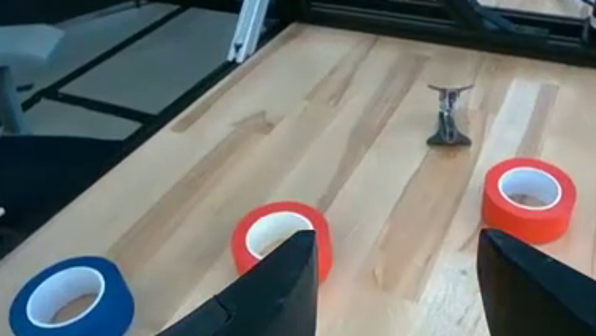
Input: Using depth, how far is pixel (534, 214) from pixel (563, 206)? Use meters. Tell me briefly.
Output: Best guess: 0.021 m.
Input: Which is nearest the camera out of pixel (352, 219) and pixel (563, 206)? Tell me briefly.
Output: The nearer one is pixel (563, 206).
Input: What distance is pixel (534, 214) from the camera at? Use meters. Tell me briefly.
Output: It's roughly 0.313 m from the lens.
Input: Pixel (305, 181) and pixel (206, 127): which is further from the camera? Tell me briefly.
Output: Pixel (206, 127) is the more distant one.
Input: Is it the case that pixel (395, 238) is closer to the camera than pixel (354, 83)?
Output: yes
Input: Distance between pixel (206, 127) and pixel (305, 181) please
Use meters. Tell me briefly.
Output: About 0.123 m, straight-line.
